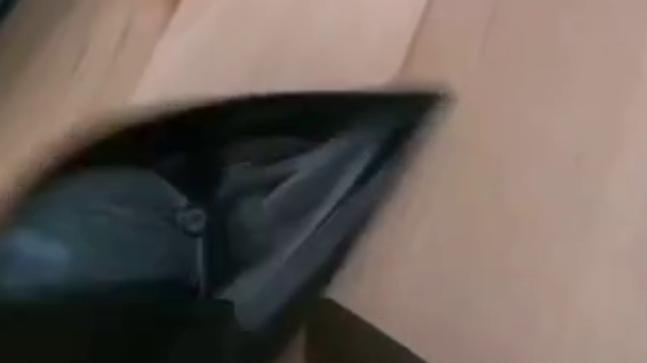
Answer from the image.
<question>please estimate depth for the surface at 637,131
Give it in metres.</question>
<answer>Roughly 0.134 metres.</answer>
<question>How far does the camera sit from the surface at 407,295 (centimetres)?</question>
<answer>Roughly 11.7 centimetres.</answer>
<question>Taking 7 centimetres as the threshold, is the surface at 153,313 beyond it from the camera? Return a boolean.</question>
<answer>True</answer>
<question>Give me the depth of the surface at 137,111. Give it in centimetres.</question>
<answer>Roughly 12.2 centimetres.</answer>
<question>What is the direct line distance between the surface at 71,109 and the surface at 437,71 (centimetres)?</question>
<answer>Roughly 7.2 centimetres.</answer>
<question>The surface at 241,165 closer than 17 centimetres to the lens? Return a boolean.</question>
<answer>True</answer>
